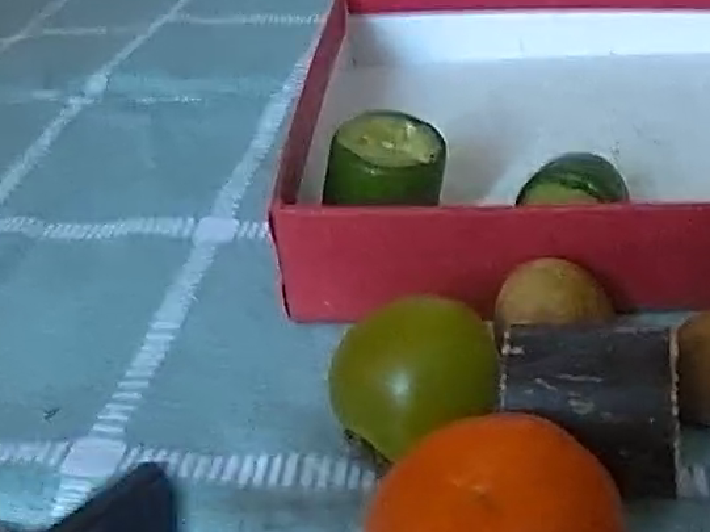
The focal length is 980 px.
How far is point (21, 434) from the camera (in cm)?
21.4
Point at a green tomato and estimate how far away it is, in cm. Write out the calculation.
Position in the image: (414, 368)
Edges: (333, 412), (489, 331)
Span in the image = sqrt((489 - 333)^2 + (412 - 331)^2) = 176 px
True span ≈ 3.6 cm
Depth = focal length * true span / span in the image = 980 * 3.6 / 176 = 20.0 cm
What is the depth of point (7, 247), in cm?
29.0
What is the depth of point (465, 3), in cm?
39.5
